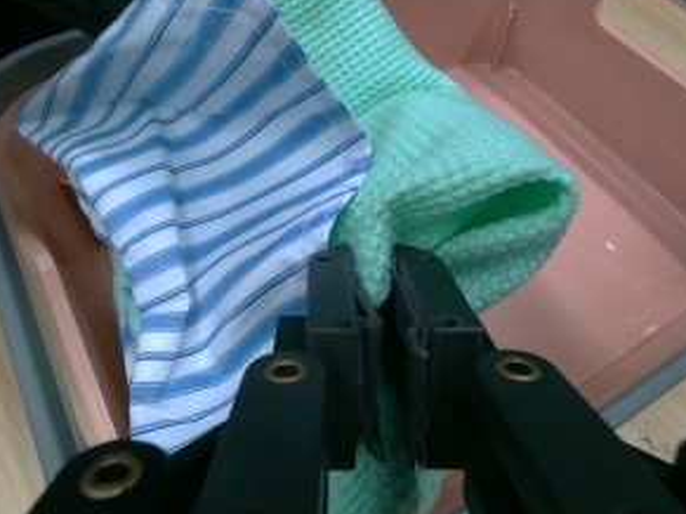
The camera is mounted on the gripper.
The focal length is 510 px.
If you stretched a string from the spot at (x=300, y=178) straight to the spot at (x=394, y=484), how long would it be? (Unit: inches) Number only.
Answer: 2.4
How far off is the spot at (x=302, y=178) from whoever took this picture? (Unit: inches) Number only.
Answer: 4.3
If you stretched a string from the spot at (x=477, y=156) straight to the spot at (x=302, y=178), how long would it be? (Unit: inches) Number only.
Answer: 1.4
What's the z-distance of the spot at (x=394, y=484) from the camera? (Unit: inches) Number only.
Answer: 3.3
